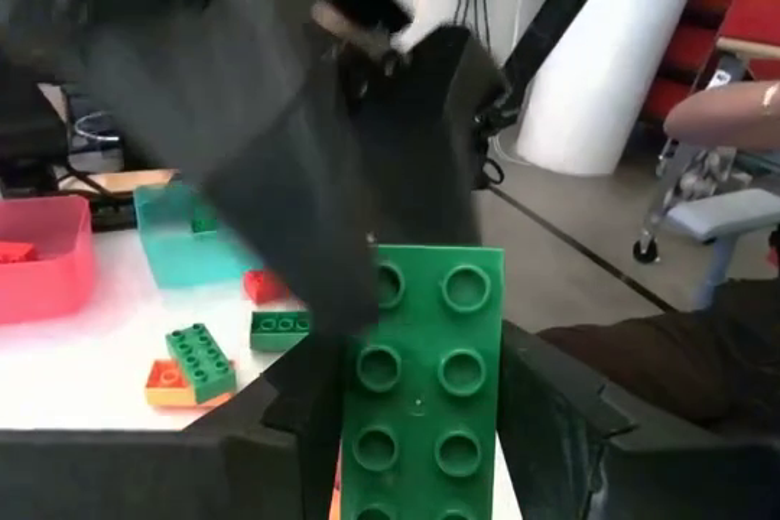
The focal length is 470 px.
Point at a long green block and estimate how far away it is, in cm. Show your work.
Pixel: (423, 363)
Opposite edges: (347, 380), (497, 388)
Size in the image = √((497 - 347)² + (388 - 380)²) = 150 px
Physical size ≈ 2.9 cm
Distance from the camera = focal length × physical size / size in the image = 470 × 2.9 / 150 = 9.1 cm
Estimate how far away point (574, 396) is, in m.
0.07
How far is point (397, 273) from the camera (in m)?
0.09
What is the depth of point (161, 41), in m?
0.08
